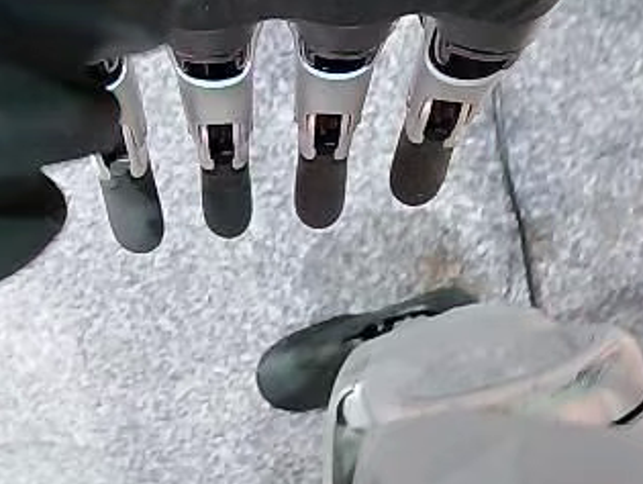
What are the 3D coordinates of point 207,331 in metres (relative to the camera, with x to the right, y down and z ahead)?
(-0.103, 0.081, 0.576)

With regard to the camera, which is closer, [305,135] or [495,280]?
[305,135]

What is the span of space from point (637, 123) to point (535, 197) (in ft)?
0.309

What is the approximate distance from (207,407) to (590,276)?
35.0 centimetres

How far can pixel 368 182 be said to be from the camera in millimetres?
583

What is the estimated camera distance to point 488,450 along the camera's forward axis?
0.420 ft

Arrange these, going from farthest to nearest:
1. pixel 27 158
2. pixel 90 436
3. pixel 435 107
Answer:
1. pixel 90 436
2. pixel 435 107
3. pixel 27 158

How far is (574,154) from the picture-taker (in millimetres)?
582

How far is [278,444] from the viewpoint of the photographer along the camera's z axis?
57.1 centimetres

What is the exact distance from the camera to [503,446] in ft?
0.422

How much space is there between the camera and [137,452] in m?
0.569

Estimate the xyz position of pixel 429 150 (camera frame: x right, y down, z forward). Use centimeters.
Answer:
(2.2, -1.8, 14.7)

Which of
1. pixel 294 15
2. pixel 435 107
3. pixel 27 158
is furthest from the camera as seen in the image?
pixel 435 107

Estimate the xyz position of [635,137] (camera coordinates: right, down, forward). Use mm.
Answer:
(252, -78, 581)

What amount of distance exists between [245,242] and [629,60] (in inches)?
13.37

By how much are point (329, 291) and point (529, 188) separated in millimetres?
185

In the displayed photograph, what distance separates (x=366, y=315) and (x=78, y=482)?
31.4cm

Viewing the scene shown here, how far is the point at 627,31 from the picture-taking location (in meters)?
0.585

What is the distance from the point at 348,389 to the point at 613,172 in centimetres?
43.9

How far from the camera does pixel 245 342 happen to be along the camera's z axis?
1.891 feet

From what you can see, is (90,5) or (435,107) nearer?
(90,5)

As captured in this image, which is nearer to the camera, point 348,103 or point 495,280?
point 348,103

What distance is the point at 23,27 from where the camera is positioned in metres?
0.048
